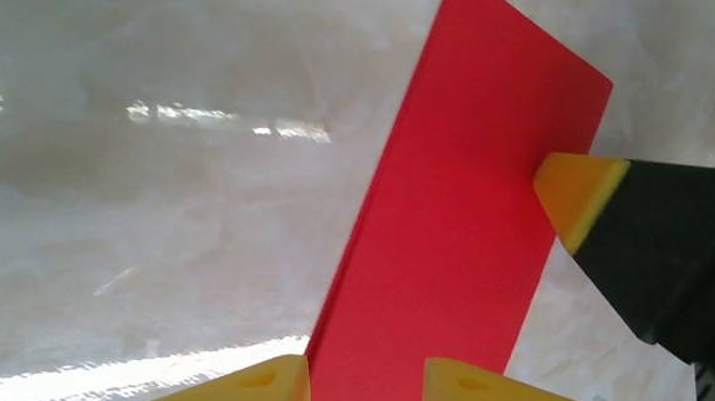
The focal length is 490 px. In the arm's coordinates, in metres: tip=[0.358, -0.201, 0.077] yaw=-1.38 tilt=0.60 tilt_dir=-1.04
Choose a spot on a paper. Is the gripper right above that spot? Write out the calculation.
Paper: pixel (459, 236)
Going straight down, the gripper lands at: (252, 268)
Offset right in the image ≈ 0.079 m
Offset up in the image ≈ -0.004 m
Image right, in the arm's axes = (cos(yaw), sin(yaw)) = (cos(-1.38), sin(-1.38)) = (0.190, -0.982)
Image up, in the arm's axes = (-sin(yaw), cos(yaw)) = (0.982, 0.190)
Move = offset right · image right + offset up · image up = 0.079 · (0.190, -0.982) + (-0.004) · (0.982, 0.190) = (0.011, -0.078) m
New position = tip + move = (0.358, -0.201) + (0.011, -0.078) = (0.369, -0.279) m
Length of the move = √(0.011² + (-0.078)²) = 0.079 m
Lined up (within 0.02 m)? 0.079 ≥ 0.02, so no
